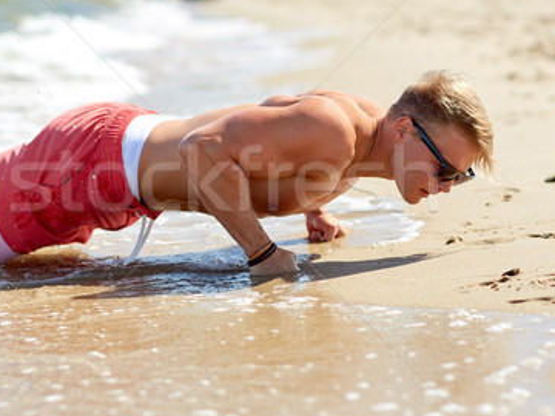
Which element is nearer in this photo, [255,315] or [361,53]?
[255,315]

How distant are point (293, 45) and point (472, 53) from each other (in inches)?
127

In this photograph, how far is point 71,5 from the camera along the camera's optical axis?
20.6 meters

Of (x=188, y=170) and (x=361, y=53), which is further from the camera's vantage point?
(x=361, y=53)

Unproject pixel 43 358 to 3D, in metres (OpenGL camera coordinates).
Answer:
(-0.58, -0.37, -2.46)

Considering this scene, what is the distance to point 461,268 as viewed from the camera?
311cm

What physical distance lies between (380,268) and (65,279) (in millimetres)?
1093

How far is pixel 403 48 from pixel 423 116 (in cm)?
619

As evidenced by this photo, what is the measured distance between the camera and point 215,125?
322 cm

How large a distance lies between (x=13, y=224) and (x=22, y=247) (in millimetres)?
112

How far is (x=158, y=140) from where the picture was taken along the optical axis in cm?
343

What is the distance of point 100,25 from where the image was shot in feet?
51.6

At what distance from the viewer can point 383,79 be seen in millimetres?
7283

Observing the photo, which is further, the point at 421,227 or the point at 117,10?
the point at 117,10

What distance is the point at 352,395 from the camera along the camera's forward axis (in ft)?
6.99

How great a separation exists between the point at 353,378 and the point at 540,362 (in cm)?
41

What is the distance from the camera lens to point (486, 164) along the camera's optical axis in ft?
10.8

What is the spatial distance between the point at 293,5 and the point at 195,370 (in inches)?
668

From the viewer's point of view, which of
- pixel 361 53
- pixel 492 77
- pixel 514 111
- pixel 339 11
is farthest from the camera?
pixel 339 11

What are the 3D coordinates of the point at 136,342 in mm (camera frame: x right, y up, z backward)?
(-365, -349, -2565)

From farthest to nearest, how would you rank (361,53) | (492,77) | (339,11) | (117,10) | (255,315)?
(117,10) → (339,11) → (361,53) → (492,77) → (255,315)

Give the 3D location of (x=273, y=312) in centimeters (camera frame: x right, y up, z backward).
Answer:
(-1, -29, -282)

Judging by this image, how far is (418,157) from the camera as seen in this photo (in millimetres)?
3245
